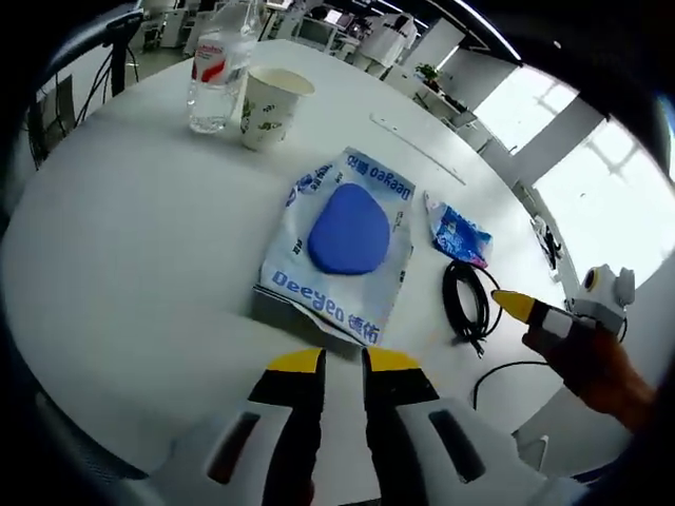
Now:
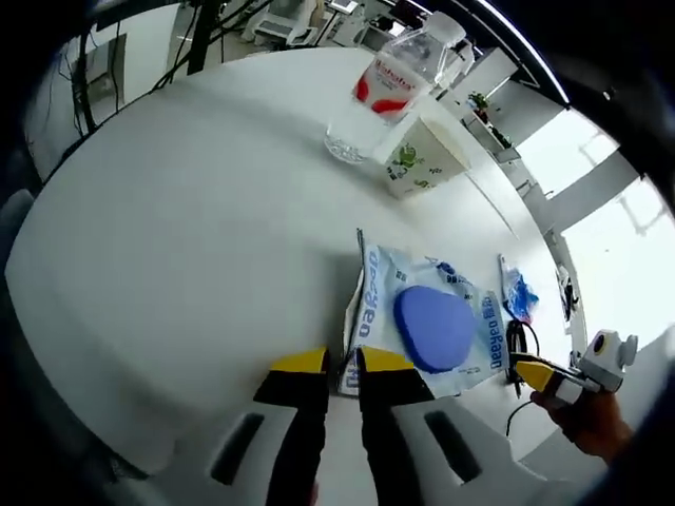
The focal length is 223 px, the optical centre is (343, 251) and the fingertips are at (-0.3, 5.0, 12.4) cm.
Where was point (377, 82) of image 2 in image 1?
[200, 59]
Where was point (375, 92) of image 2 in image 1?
[200, 67]
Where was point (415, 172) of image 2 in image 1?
[254, 118]
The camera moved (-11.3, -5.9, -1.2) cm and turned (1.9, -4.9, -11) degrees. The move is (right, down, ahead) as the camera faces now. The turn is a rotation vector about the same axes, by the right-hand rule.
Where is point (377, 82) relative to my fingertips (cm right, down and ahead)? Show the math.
Same point in image 1: (200, 59)
Lens distortion: too large to triangulate
Depth by eye ≈ 13.8 cm
Right of the camera ≈ 2.6 cm
Down from the camera ≈ -13.4 cm
Offset = (right, down, depth) − fingertips = (2.6, -13.4, 13.8) − (-0.3, 5.0, 12.4) = (2.9, -18.4, 1.4) cm
Between the fingers? no
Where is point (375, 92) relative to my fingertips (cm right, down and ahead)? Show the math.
Same point in image 1: (200, 67)
Lens distortion: too large to triangulate
Depth by eye ≈ 14.4 cm
Right of the camera ≈ 2.6 cm
Down from the camera ≈ -12.8 cm
Offset = (right, down, depth) − fingertips = (2.6, -12.8, 14.4) − (-0.3, 5.0, 12.4) = (2.9, -17.8, 2.0) cm
Between the fingers? no
